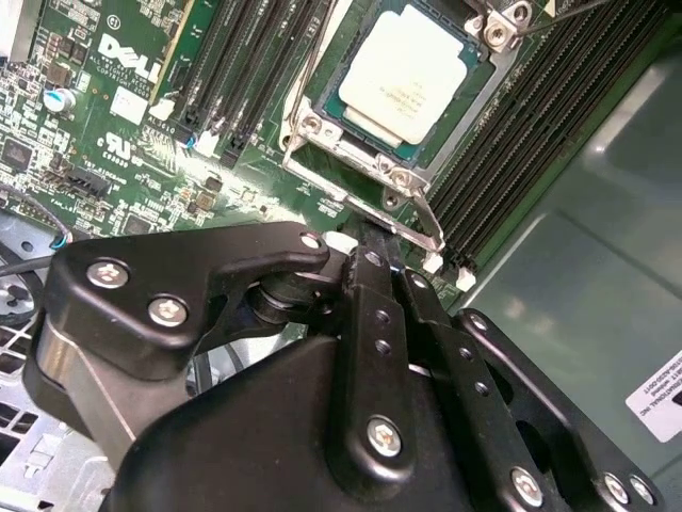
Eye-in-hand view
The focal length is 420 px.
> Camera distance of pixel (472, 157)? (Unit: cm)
19.7cm
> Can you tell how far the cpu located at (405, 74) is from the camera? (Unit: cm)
17.4cm
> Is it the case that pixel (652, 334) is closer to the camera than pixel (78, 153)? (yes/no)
yes
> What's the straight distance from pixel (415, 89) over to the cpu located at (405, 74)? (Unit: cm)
0.7cm
